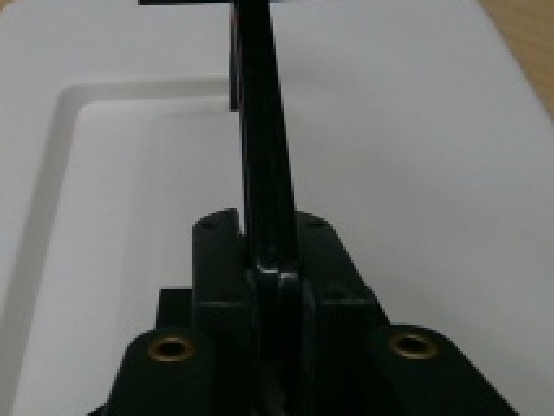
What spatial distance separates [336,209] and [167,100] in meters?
0.077

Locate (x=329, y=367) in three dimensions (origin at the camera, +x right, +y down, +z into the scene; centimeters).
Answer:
(0.7, 2.1, 7.6)

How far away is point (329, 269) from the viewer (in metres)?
0.083

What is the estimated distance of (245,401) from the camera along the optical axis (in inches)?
3.01

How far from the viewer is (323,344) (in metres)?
0.075

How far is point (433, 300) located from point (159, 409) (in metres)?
0.112

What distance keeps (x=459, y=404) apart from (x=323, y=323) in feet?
0.062

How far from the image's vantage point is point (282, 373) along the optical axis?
8.7 cm

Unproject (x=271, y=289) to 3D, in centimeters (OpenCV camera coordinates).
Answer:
(-0.1, 1.2, 8.3)

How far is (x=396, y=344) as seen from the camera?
7.3 cm

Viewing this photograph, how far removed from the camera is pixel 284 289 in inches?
3.25

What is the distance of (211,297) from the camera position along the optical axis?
77 mm

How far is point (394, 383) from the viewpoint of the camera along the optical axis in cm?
6.5

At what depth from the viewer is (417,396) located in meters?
0.063

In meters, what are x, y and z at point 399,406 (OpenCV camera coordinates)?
(0.013, 0.022, 0.063)
